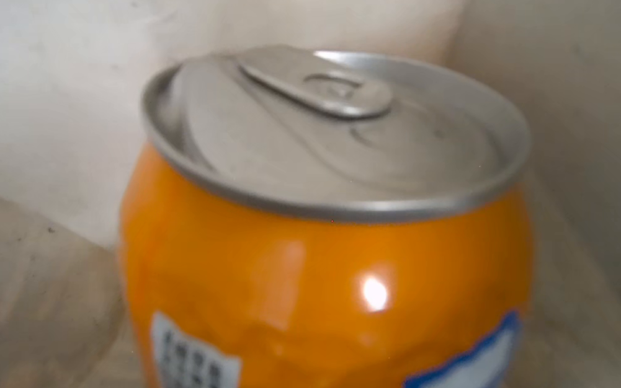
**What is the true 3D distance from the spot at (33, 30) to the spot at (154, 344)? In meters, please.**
I get 0.056m.

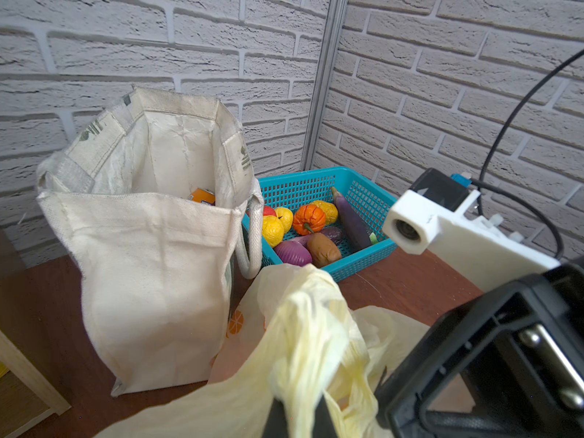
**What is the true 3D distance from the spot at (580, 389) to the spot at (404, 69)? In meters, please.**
I get 0.669m.

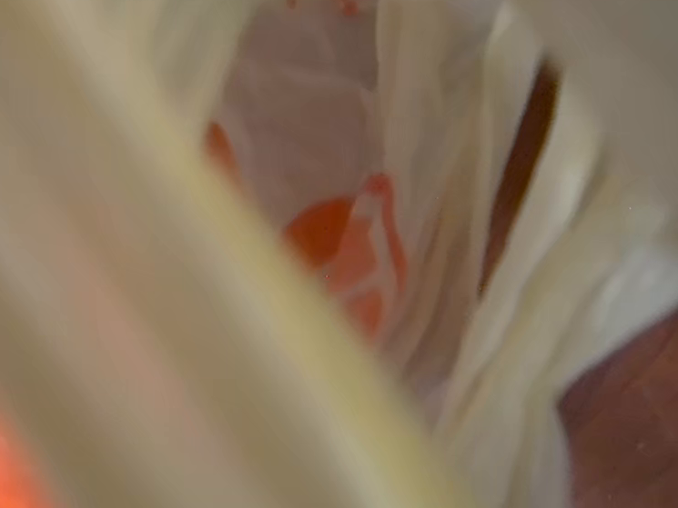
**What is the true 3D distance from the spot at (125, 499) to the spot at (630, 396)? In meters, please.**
I get 0.176m.

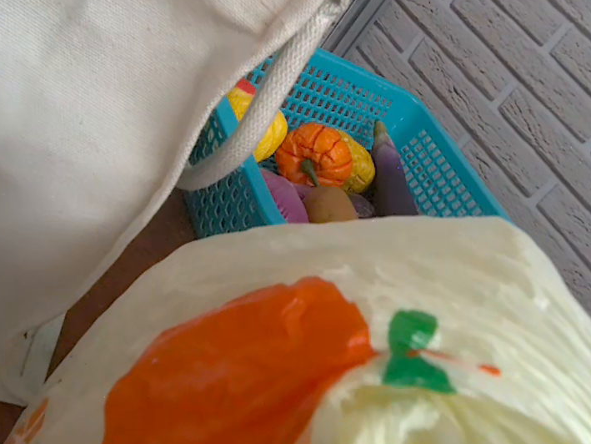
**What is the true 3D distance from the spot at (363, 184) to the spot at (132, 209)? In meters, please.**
I get 0.397m.

